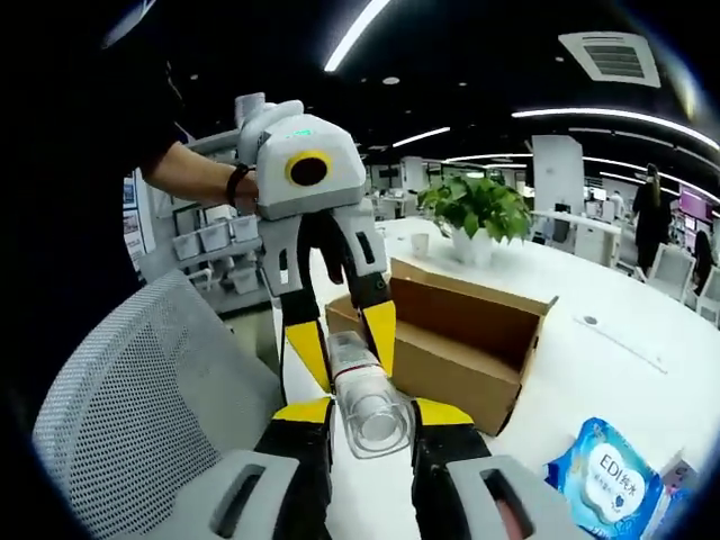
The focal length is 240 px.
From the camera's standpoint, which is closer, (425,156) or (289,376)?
(289,376)

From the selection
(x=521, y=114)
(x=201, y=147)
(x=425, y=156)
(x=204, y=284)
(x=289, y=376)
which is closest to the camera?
(x=289, y=376)

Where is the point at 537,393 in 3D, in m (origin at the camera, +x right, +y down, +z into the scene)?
(0.229, 0.143, 0.248)

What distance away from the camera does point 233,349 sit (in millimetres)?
274

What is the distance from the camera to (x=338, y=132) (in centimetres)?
11.9

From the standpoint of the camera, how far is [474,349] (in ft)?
1.171

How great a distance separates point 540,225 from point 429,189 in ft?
13.453

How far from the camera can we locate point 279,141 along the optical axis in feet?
0.364

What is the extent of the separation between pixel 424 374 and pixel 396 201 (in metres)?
5.645

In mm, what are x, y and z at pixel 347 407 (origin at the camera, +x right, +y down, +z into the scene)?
(-11, 54, 99)

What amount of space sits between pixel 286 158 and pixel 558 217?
12.326 ft

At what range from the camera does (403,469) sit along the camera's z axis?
0.631 ft

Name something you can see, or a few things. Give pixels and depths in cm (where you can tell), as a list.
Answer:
- desk (606, 361)
- box (462, 332): 37.7 cm

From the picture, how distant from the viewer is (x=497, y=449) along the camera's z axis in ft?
0.626

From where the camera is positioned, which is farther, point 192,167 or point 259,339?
point 259,339

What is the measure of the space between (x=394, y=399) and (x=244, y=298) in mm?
2546

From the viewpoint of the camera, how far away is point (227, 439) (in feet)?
0.555

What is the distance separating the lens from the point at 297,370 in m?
0.353
